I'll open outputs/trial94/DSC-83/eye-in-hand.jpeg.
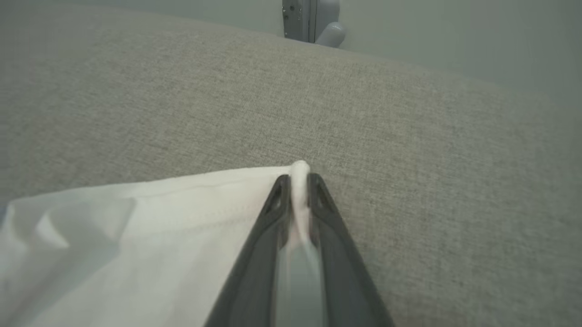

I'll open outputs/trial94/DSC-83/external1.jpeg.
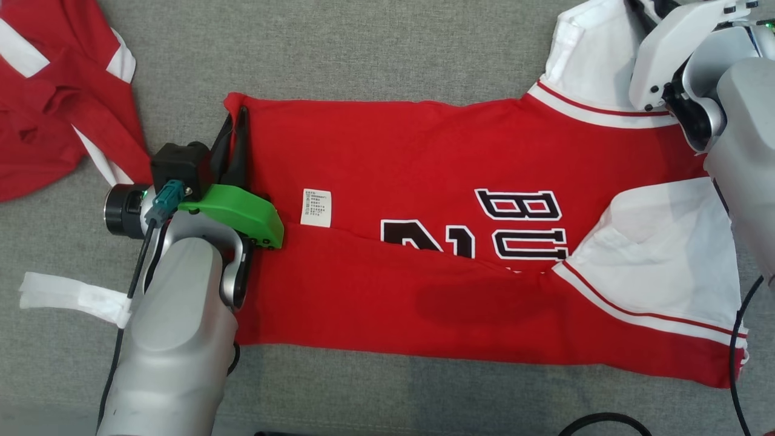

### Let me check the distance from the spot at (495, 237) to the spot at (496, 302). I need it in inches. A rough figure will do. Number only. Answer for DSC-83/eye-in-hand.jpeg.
1

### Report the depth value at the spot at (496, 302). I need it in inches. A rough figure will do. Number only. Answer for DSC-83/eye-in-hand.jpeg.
3

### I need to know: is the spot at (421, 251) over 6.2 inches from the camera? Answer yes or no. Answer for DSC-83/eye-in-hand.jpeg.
No.

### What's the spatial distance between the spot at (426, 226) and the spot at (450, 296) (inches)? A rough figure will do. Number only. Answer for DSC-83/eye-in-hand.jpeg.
1

